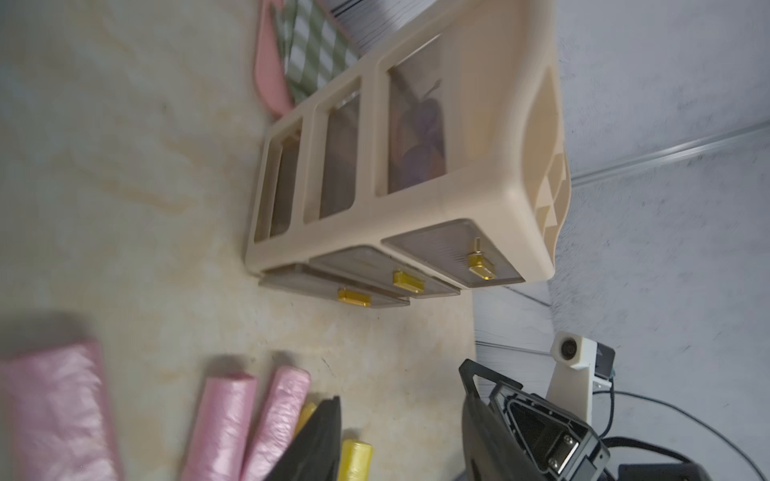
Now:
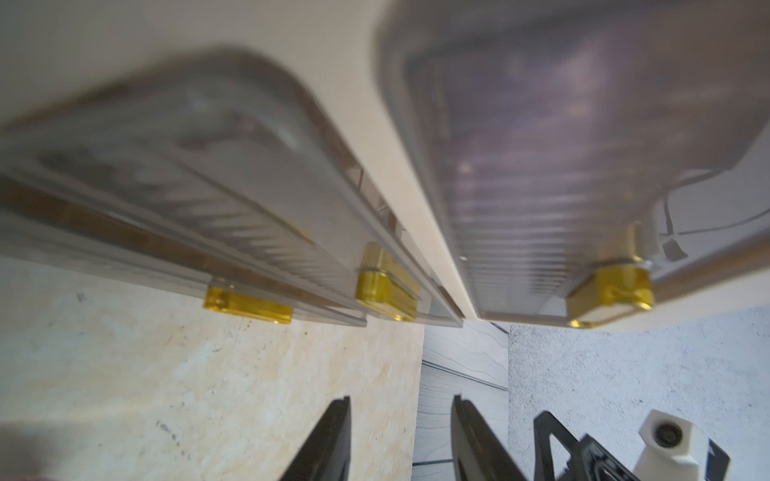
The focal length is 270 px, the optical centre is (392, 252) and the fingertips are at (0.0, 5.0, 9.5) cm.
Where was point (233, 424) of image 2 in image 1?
[350, 365]
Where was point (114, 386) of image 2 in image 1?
[306, 339]
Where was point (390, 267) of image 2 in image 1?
[404, 270]
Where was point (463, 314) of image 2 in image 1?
[458, 287]
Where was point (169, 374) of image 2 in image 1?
[322, 337]
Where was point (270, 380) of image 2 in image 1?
[364, 344]
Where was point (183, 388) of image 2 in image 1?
[328, 344]
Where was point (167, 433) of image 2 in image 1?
[325, 363]
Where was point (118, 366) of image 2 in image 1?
[306, 331]
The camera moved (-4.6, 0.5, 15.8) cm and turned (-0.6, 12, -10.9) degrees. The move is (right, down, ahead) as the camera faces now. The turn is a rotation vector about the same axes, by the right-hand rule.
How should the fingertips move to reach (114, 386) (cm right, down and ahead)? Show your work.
Same point in image 1: (306, 339)
Lens distortion: small
Corrected for the turn = (306, 339) rotated by (0.6, -12, 10.9) degrees = (222, 319)
Shift in x = 222 − 114 = 108 px
Pixels from centre = 222 − 392 = -170 px
Depth = (focal length × move right − pixels from centre × move ahead) / shift = (270 × (-4.6) − (-170) × 15.8) / 108 = (-1242 − (-2686)) / 108 = 1444 / 108 = 13.4 cm
Right of the camera ≈ -13.9 cm
Down from the camera ≈ 6.2 cm
Offset = (right, down, depth) − fingertips = (-13.9, 6.2, 13.4) − (0.0, 5.0, 9.5) = (-13.9, 1.2, 3.9) cm
Between the fingers? no
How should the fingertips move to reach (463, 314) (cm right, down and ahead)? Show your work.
Same point in image 1: (458, 287)
Lens distortion: small
Corrected for the turn = (458, 287) rotated by (0.6, -12, 10.9) degrees = (393, 290)
Shift in x = 393 − 463 = -70 px
Pixels from centre = 393 − 392 = 1 px
Depth = (focal length × move right − pixels from centre × move ahead) / shift = (270 × (-4.6) − 1 × 15.8) / (-70) = (-1242 − 15.8) / (-70) = -1257.8 / (-70) = 18.0 cm
Right of the camera ≈ 4.7 cm
Down from the camera ≈ 3.9 cm
Offset = (right, down, depth) − fingertips = (4.7, 3.9, 18.0) − (0.0, 5.0, 9.5) = (4.7, -1.1, 8.5) cm
Between the fingers? no
